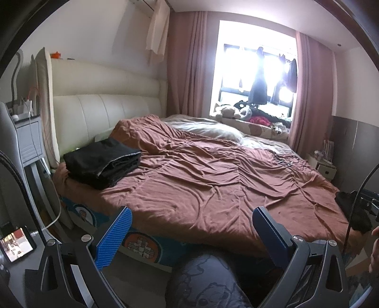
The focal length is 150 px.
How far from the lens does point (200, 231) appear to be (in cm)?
36.3

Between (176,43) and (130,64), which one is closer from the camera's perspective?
(130,64)

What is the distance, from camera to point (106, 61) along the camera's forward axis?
79.6 cm

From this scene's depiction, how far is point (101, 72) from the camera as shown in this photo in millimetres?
789

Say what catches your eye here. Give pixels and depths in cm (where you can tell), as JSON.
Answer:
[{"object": "phone", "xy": [17, 244]}, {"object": "wrinkled brown bedspread", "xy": [213, 180], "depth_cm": 63.0}, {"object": "cream headboard", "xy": [106, 104], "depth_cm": 90.3}]

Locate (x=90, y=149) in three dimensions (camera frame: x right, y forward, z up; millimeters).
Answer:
(-436, 534, 65)

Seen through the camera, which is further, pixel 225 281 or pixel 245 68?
pixel 245 68

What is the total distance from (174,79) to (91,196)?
1770 millimetres

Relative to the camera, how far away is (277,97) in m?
1.905

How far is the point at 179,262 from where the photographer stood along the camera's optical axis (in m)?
0.337

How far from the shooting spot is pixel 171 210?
0.419m

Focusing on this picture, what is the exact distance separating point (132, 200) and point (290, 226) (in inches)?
21.04

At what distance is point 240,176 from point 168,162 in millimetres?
387

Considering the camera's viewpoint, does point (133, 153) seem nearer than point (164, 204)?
No

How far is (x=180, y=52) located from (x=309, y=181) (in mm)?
1970

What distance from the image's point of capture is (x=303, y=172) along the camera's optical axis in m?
0.776

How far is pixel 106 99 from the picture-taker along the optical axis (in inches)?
35.45

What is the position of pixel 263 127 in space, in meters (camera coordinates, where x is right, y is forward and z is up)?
(1.006, 1.776, 0.501)
